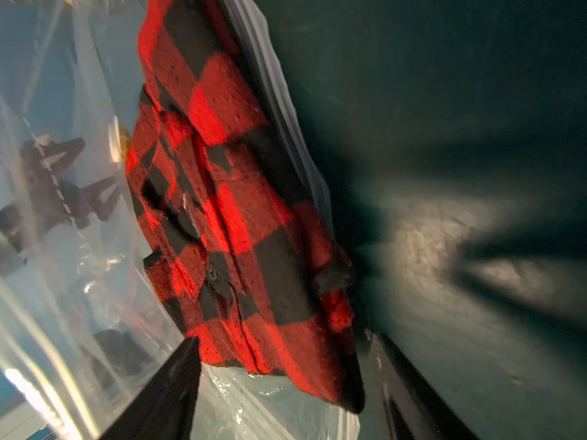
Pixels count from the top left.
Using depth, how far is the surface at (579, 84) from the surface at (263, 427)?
From the surface at (579, 84) to the surface at (263, 427) it is 336 millimetres.
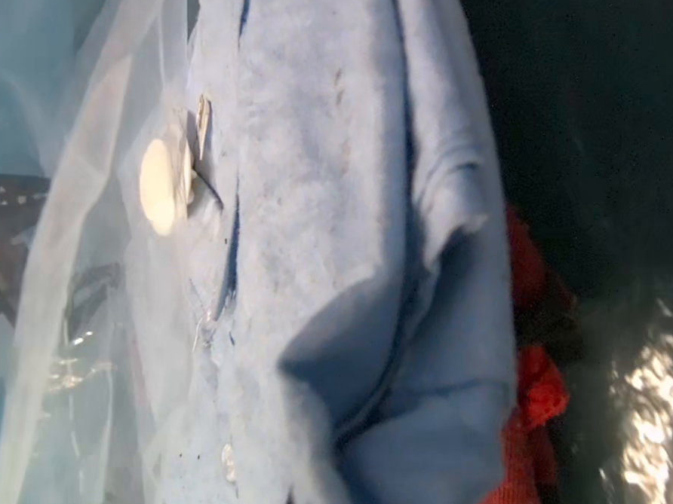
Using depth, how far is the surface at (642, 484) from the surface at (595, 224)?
From the surface at (642, 484) to the surface at (595, 224) it is 61 millimetres.
